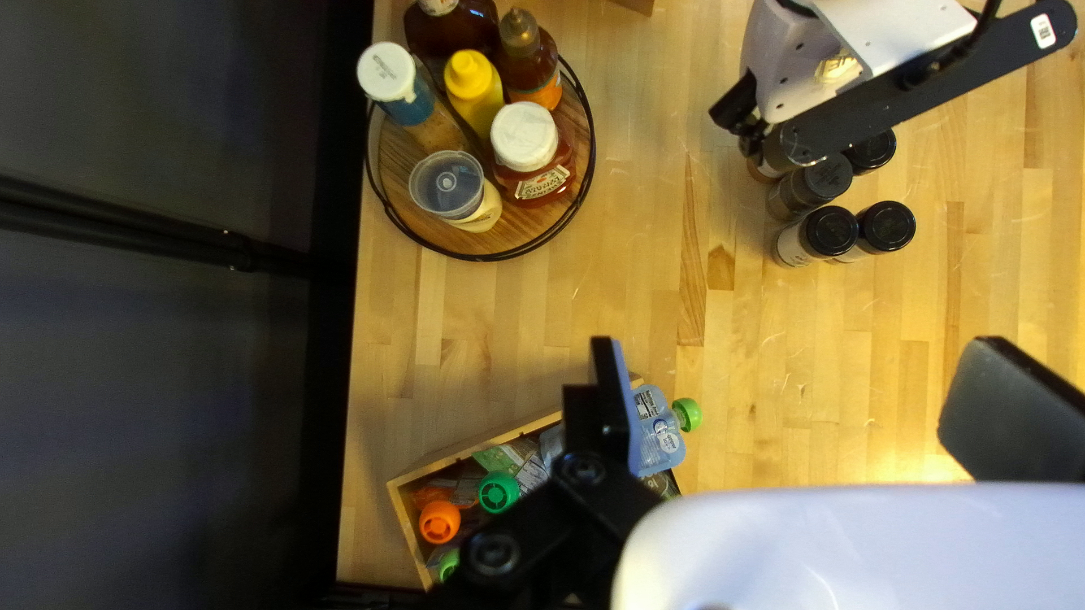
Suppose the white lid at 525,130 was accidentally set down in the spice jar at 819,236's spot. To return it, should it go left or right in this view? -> Left.
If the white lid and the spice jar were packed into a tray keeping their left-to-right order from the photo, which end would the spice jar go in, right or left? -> Right.
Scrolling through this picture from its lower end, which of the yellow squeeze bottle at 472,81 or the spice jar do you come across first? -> The spice jar.
